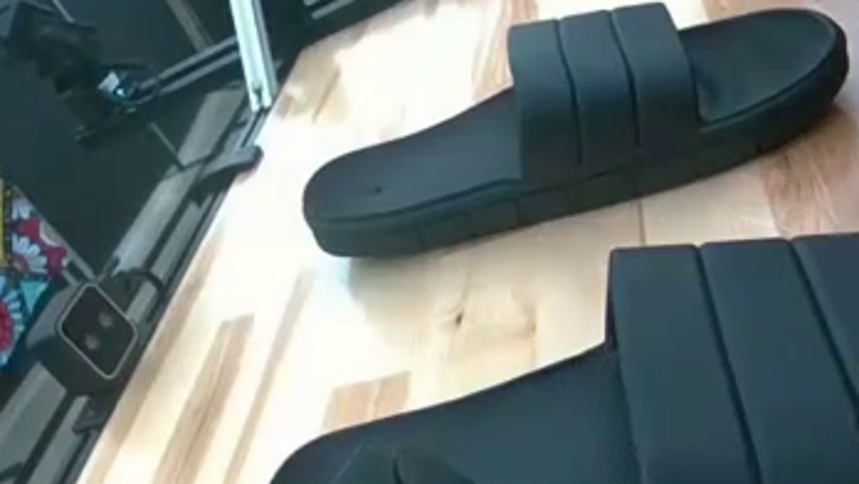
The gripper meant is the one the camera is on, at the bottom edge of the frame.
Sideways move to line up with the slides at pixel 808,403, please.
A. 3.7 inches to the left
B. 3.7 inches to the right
B
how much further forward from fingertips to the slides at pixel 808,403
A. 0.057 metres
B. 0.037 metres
A
